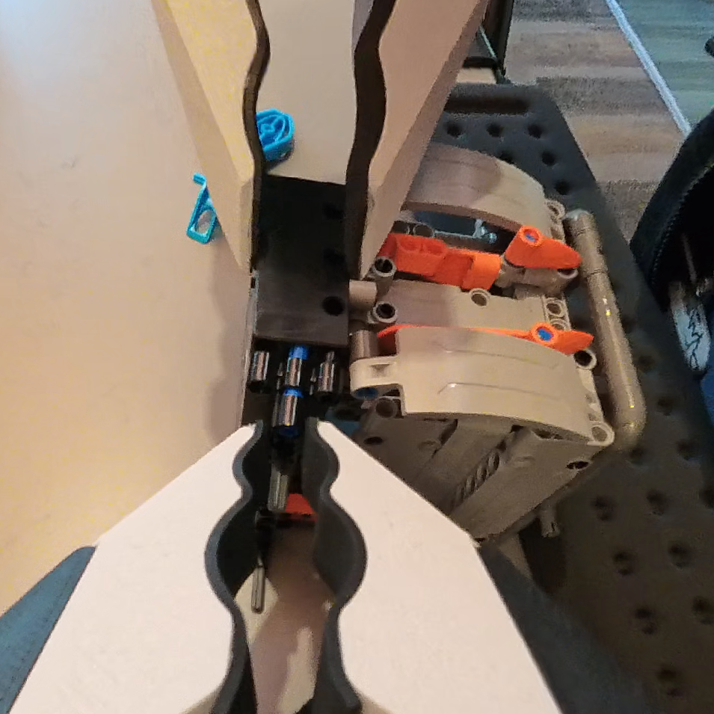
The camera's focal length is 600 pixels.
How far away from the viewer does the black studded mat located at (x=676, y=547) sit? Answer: The distance from the camera to the black studded mat located at (x=676, y=547) is 9.2 in.
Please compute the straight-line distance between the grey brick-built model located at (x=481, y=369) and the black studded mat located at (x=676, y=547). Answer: The straight-line distance between the grey brick-built model located at (x=481, y=369) and the black studded mat located at (x=676, y=547) is 5.4 in.
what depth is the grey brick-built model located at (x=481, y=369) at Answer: Measured from the camera, the grey brick-built model located at (x=481, y=369) is 6.2 in away.
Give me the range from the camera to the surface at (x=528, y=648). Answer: The depth of the surface at (x=528, y=648) is 2.9 in.
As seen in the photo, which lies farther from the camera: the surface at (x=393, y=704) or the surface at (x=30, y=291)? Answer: Given the surface at (x=393, y=704) and the surface at (x=30, y=291), the farther one from the lens is the surface at (x=30, y=291).
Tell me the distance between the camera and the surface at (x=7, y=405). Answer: The surface at (x=7, y=405) appears at a camera distance of 9.2 in.
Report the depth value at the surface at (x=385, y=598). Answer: The surface at (x=385, y=598) is at a depth of 3.1 in.
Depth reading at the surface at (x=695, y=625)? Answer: The distance between the lens and the surface at (x=695, y=625) is 8.5 in.
